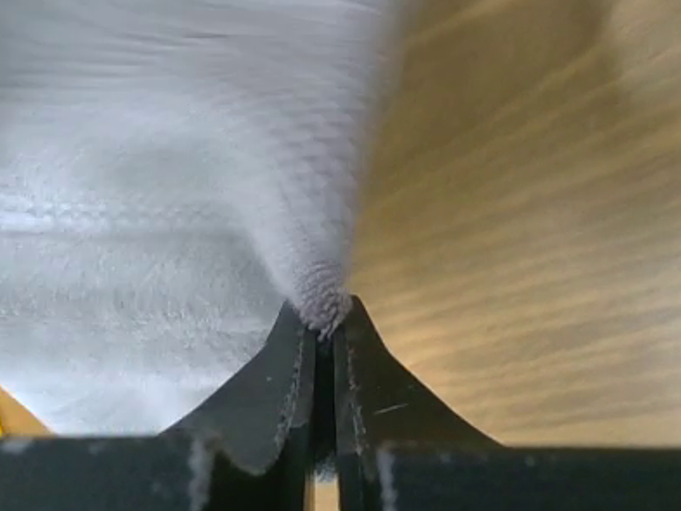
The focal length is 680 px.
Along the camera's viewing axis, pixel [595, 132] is 199 millimeters out.
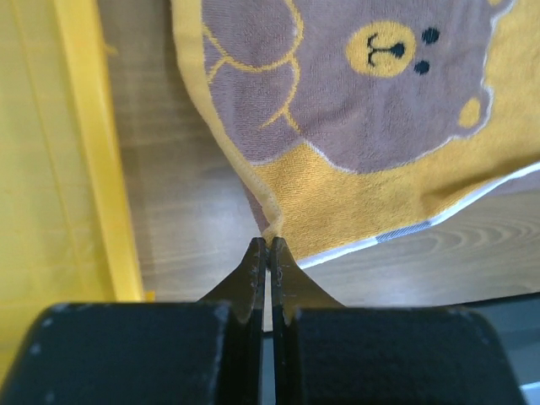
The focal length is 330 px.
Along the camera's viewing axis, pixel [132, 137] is 198 millimeters out.
